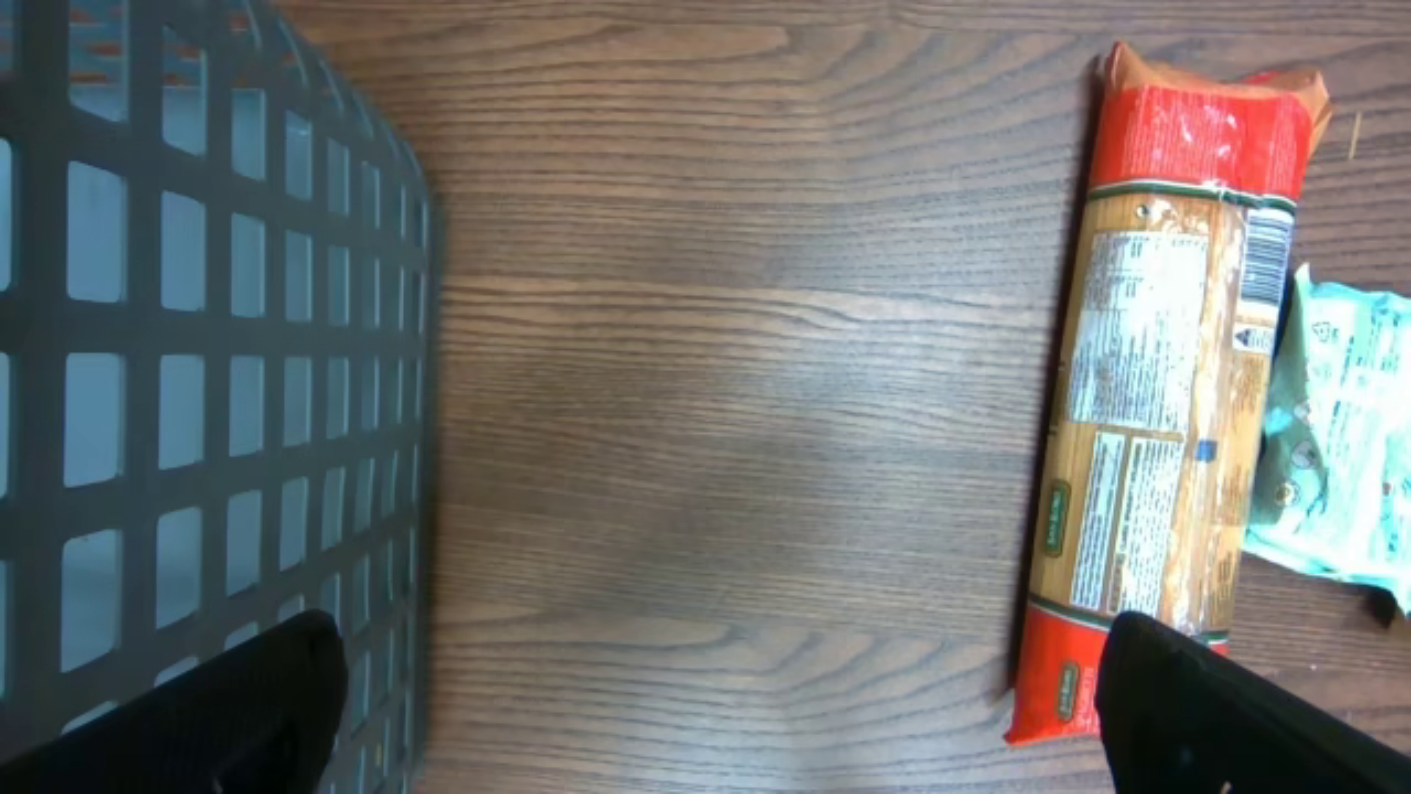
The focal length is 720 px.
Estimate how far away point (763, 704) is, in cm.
34.7
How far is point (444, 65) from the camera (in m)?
0.35
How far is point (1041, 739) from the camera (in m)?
0.31
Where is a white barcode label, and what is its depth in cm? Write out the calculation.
Location: (1271, 221)
Endpoints: (1260, 313), (1271, 210)
Size in pixels = √((1271 - 1260)² + (313 - 210)²) = 104 px
Actual size ≈ 4.2 cm
Distance from the camera = focal length · actual size / size in pixels = 720 · 4.2 / 104 = 29.1 cm
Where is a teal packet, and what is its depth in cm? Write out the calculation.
Location: (1330, 503)
Endpoints: (1327, 577), (1372, 294)
Size in pixels = √((1372 - 1327)² + (577 - 294)²) = 287 px
Actual size ≈ 12.2 cm
Distance from the camera = focal length · actual size / size in pixels = 720 · 12.2 / 287 = 30.6 cm
